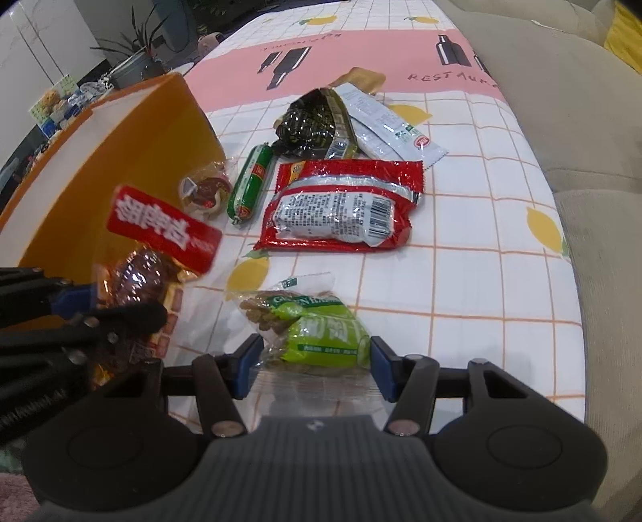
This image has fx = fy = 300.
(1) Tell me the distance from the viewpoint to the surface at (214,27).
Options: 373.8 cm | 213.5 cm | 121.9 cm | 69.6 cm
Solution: 213.5 cm
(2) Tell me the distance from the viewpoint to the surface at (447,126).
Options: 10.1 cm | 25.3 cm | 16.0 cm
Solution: 25.3 cm
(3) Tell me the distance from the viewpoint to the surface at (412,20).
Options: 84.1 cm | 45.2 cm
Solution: 45.2 cm
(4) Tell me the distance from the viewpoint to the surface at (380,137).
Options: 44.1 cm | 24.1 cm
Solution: 24.1 cm
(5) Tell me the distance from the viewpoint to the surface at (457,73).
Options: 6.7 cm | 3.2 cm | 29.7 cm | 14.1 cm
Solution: 29.7 cm
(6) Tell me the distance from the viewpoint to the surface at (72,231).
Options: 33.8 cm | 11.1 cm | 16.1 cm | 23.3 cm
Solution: 16.1 cm
